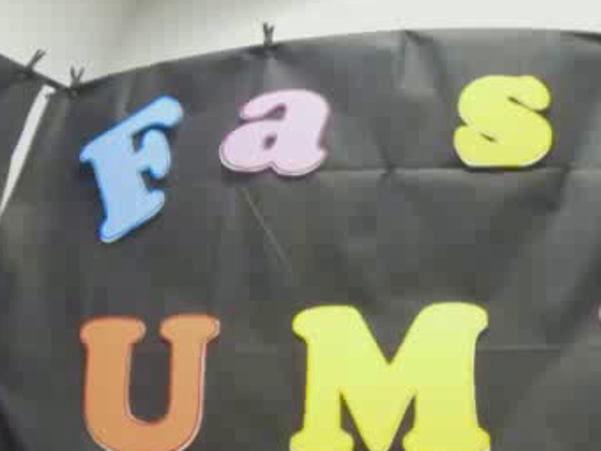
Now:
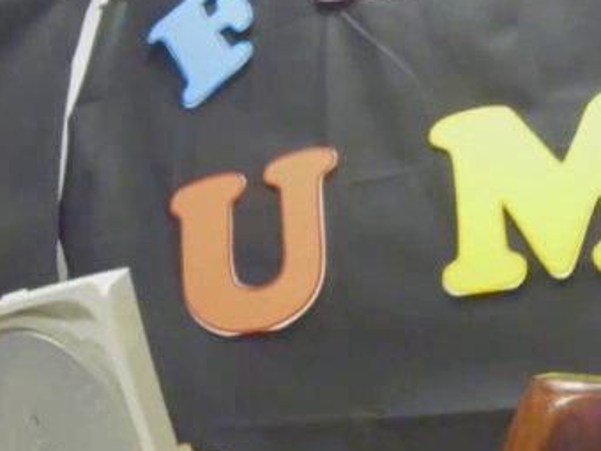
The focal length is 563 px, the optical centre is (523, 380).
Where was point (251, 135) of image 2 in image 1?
[153, 286]
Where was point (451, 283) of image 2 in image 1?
[295, 448]
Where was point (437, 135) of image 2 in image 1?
[298, 324]
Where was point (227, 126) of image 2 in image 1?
[134, 270]
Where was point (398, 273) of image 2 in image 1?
[257, 432]
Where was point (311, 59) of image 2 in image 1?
[210, 226]
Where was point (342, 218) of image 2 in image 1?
[219, 381]
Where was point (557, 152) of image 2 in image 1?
[387, 355]
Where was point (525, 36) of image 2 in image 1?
[380, 241]
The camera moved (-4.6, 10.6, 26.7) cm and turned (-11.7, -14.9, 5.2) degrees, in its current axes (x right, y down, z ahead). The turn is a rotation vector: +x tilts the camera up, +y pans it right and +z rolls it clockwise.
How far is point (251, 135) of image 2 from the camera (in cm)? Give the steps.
In image 1: (153, 286)
Lens distortion: too large to triangulate
Estimated depth: about 75.3 cm
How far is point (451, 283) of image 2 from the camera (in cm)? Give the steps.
In image 1: (295, 448)
Lens distortion: too large to triangulate
Estimated depth: about 75.9 cm
